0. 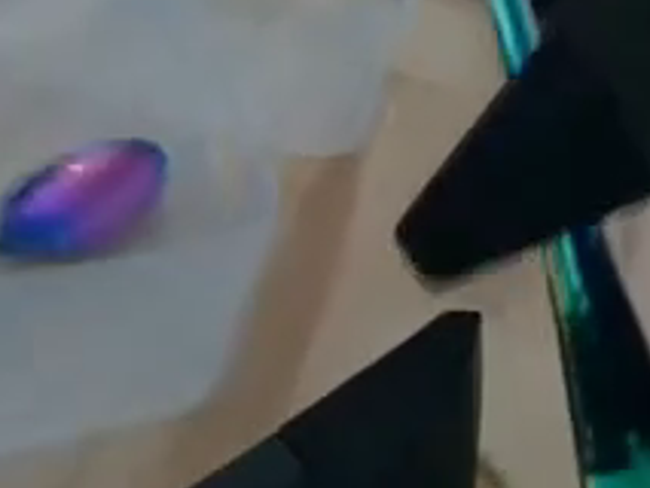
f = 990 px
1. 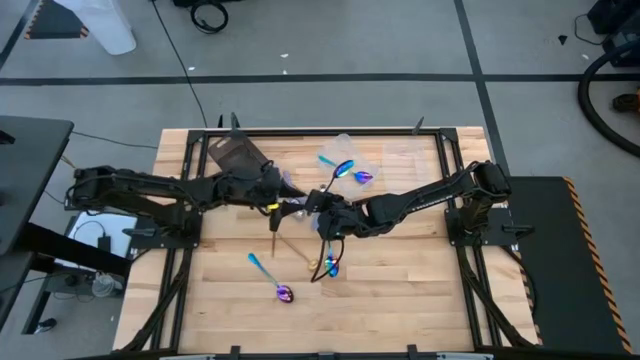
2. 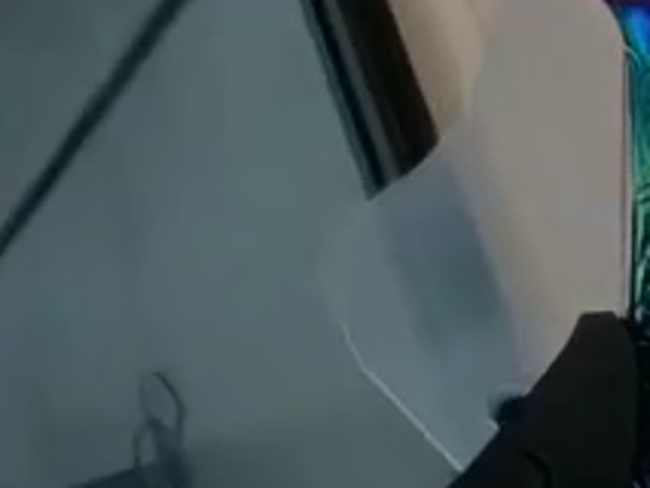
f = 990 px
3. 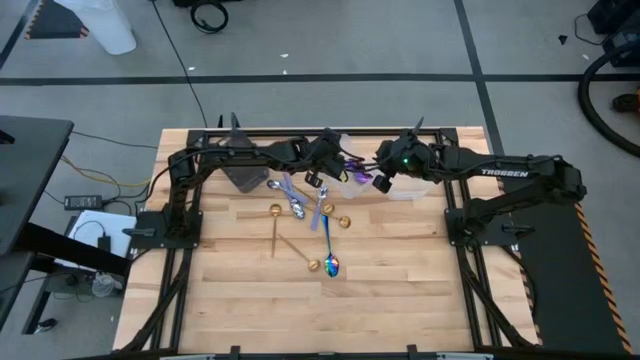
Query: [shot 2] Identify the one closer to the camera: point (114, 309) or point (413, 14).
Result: Should be point (413, 14).
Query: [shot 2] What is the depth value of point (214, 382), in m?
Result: Looks like 2.416 m.
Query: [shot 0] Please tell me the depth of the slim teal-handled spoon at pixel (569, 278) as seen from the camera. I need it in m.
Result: Its depth is about 0.143 m.
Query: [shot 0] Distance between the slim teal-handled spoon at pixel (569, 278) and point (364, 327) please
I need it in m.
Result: Just about 0.245 m.
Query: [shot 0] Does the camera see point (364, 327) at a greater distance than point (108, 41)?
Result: no
